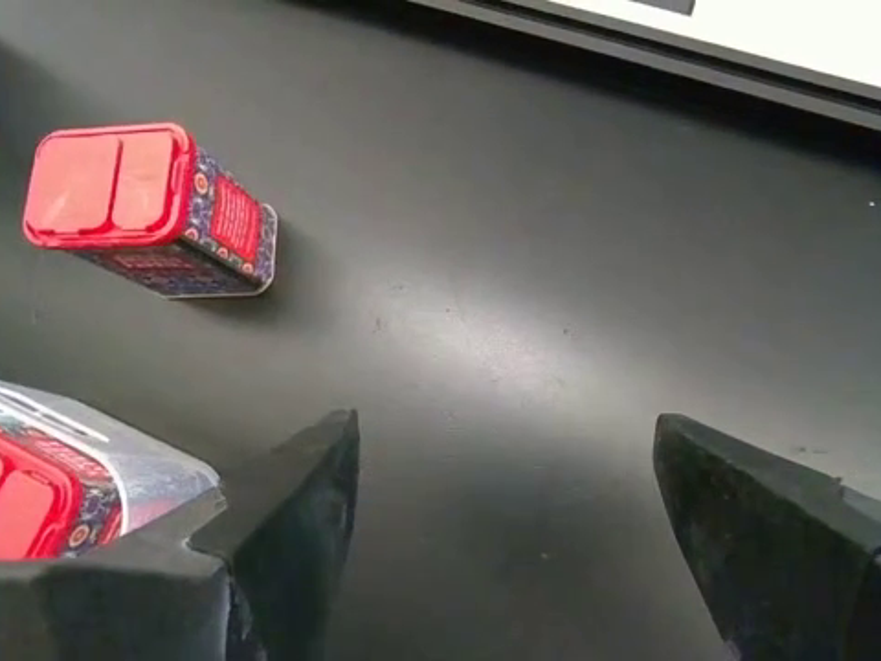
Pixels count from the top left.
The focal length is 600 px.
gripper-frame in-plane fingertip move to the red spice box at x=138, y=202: Left by 125 millimetres, then up by 24 millimetres.
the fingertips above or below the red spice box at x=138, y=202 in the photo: Below.
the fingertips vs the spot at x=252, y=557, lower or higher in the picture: Higher.
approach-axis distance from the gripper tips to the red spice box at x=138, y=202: 125 millimetres.
